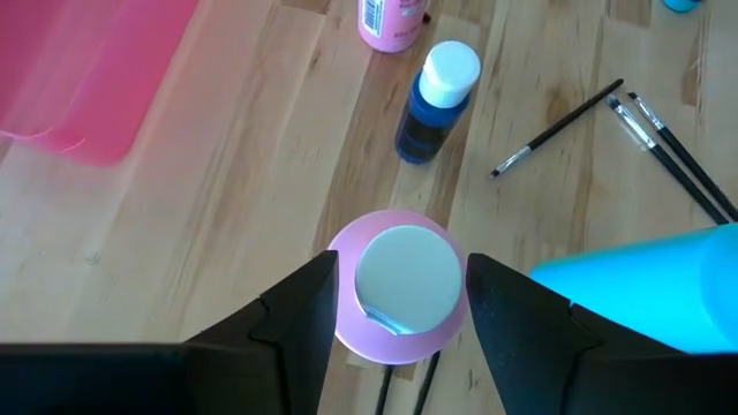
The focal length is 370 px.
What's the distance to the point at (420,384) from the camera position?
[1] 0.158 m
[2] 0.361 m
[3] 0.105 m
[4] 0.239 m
4
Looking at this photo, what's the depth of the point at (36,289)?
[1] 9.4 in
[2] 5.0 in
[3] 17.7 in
1
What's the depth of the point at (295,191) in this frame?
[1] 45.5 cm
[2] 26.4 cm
2
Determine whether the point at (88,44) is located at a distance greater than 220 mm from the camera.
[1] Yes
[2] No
1
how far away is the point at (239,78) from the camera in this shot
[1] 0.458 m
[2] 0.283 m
2
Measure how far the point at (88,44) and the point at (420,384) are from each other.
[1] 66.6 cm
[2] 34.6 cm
2
